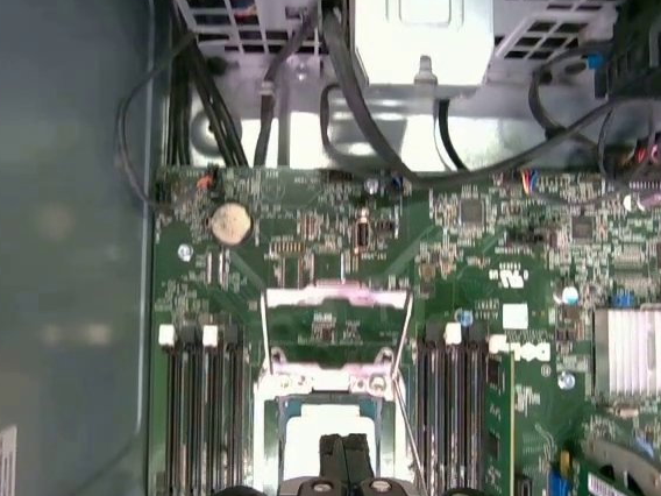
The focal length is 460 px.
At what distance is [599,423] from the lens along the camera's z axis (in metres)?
0.24

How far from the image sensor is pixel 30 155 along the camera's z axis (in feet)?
0.45

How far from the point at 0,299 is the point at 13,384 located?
0.082 feet

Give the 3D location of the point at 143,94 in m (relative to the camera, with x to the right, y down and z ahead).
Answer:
(-0.091, -0.075, 0.224)

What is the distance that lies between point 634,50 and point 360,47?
0.356 ft

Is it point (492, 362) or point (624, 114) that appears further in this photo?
point (624, 114)

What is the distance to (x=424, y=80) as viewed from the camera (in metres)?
0.16

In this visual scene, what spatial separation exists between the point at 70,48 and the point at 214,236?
10.3 centimetres

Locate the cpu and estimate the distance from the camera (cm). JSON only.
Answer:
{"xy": [335, 422], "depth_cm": 22.4}

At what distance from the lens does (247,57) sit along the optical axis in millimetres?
254

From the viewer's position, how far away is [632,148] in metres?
0.27

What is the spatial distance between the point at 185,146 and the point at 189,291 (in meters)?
0.08

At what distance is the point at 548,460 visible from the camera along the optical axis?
23.5cm

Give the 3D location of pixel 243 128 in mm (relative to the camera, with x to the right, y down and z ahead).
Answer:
(-48, -67, 258)

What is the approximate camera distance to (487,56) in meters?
0.16

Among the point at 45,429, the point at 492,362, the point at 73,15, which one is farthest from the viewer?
the point at 492,362

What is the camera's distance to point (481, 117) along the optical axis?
10.28 inches

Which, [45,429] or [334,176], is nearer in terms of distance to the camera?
[45,429]
